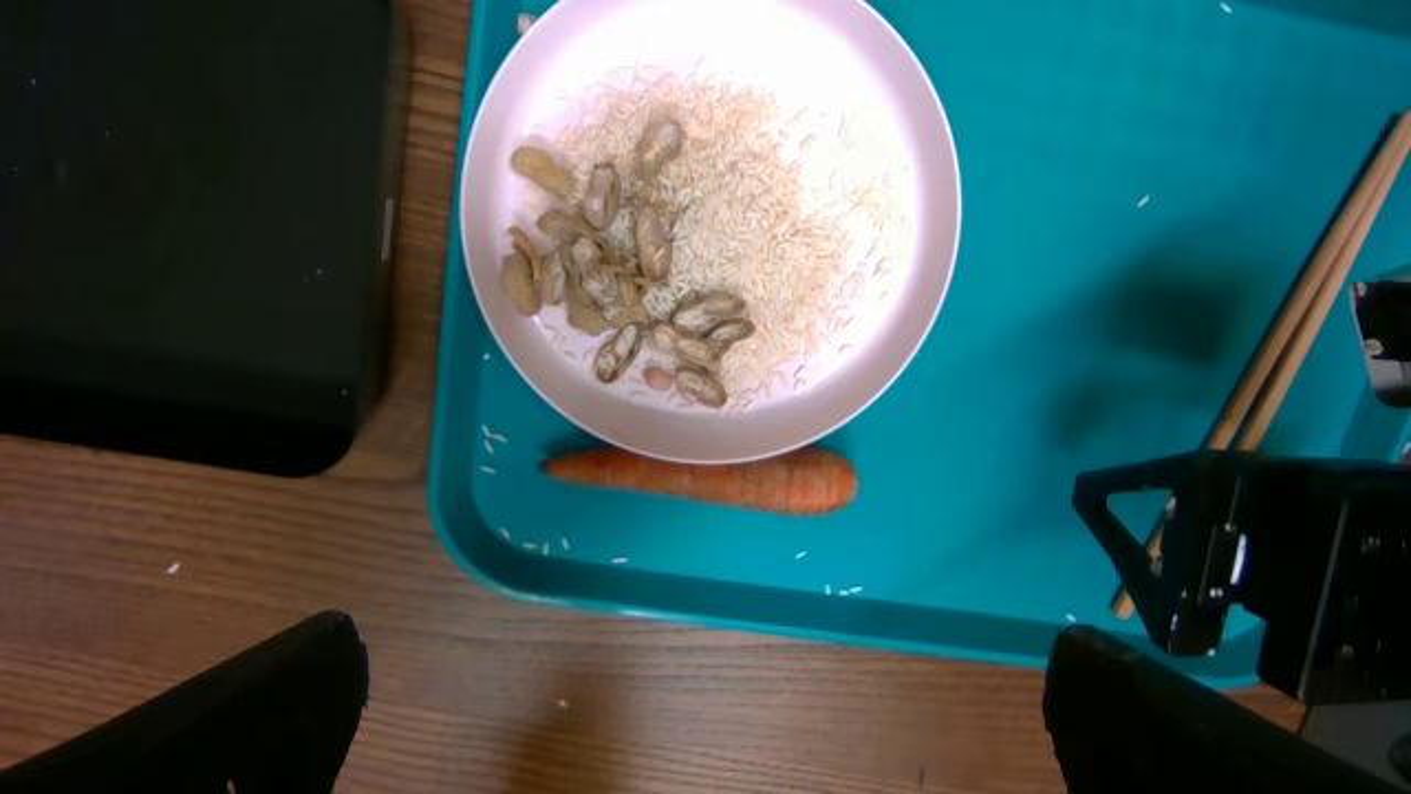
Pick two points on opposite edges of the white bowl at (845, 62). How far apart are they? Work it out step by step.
Actual size ≈ 18.7 cm
Edge pixels: (464, 231), (957, 231)
Size in pixels = 957 - 464 = 493 px
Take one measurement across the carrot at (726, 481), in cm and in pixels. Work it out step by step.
Actual size ≈ 12.1 cm
Edge pixels: (560, 480), (856, 483)
Size in pixels = √((856 - 560)² + (483 - 480)²) = 296 px
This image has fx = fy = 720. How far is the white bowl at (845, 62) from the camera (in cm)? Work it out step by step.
Distance from the camera = focal length × actual size / size in pixels = 720 × 18.7 / 493 = 27.3 cm
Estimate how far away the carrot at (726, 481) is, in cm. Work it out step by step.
Distance from the camera = focal length × actual size / size in pixels = 720 × 12.1 / 296 = 29.4 cm
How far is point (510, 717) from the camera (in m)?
0.34
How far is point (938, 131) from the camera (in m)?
0.26
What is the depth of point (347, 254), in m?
0.28
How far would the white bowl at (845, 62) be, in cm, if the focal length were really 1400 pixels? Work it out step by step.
Distance from the camera = focal length × actual size / size in pixels = 1400 × 18.7 / 493 = 53.1 cm
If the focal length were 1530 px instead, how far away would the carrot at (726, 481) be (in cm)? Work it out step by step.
Distance from the camera = focal length × actual size / size in pixels = 1530 × 12.1 / 296 = 62.5 cm
